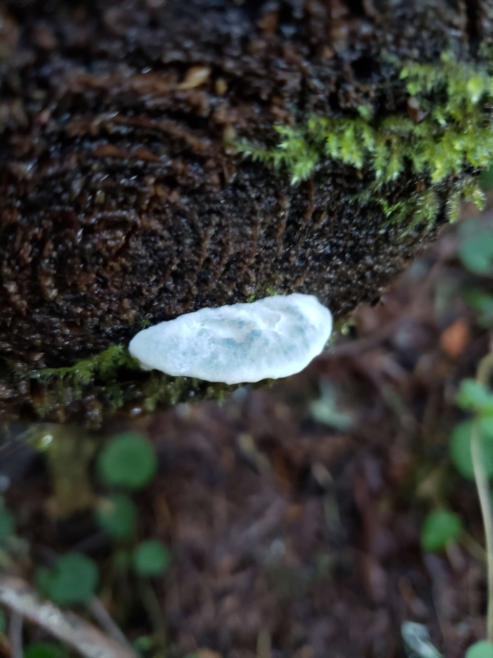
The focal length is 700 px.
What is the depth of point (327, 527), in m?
0.25
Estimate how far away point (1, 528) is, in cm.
22.6
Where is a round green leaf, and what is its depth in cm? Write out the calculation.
Location: (69, 580)
Edges: (38, 587), (97, 572)
Apparent size = √((97 - 38)² + (587 - 572)²) = 61 px
Real size ≈ 2.0 cm
Depth = focal length · real size / apparent size = 700 · 2.0 / 61 = 23.0 cm
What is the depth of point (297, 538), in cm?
25.1
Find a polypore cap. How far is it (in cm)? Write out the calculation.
Location: (237, 340)
Edges: (133, 354), (330, 328)
Apparent size = √((330 - 133)² + (354 - 328)²) = 199 px
Real size ≈ 3.9 cm
Depth = focal length · real size / apparent size = 700 · 3.9 / 199 = 13.7 cm
